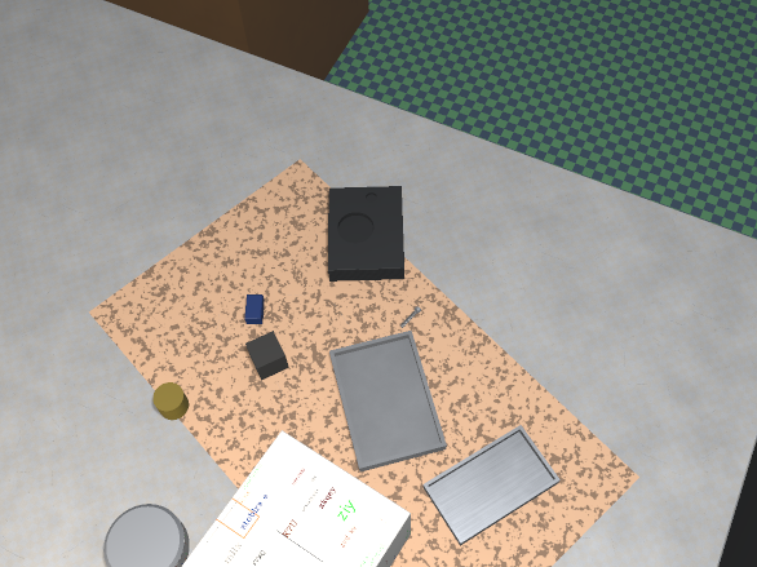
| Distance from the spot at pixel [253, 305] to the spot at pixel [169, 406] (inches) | 6.2 in |
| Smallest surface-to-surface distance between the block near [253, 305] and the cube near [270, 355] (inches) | 1.2 in |
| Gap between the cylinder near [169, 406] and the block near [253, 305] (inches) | 4.4 in |
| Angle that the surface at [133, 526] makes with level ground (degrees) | 0 deg |
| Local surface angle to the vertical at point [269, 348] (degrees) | 90 deg |
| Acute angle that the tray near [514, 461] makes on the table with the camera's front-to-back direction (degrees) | 62 deg |
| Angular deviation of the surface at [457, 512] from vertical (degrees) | 90 deg |
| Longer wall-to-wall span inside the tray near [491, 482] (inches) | 4.9 in |
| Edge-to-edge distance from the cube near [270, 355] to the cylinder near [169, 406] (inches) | 3.4 in |
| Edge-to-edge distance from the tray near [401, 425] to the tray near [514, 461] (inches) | 0.9 in |
